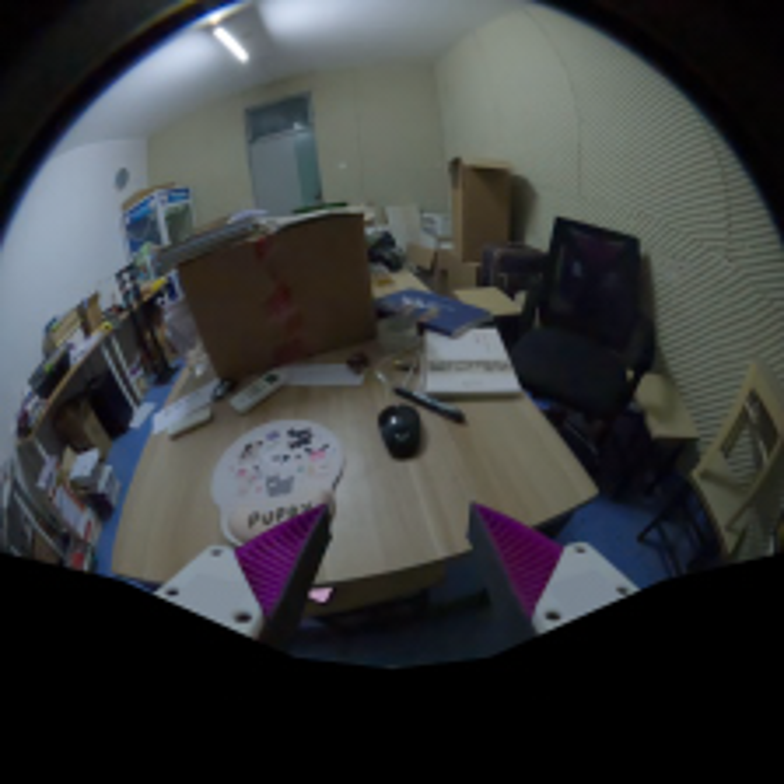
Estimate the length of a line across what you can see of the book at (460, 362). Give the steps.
Real span ≈ 17.4 cm
Edge pixels: (425, 362), (509, 362)
Apparent span = 509 - 425 = 84 px
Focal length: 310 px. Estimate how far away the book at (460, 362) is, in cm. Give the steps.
Distance from the camera = focal length · real span / apparent span = 310 · 17.4 / 84 = 64.2 cm
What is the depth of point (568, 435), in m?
1.34
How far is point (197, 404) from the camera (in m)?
0.62
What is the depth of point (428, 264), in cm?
286.5
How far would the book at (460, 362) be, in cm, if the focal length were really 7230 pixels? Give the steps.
Distance from the camera = focal length · real span / apparent span = 7230 · 17.4 / 84 = 1497.6 cm
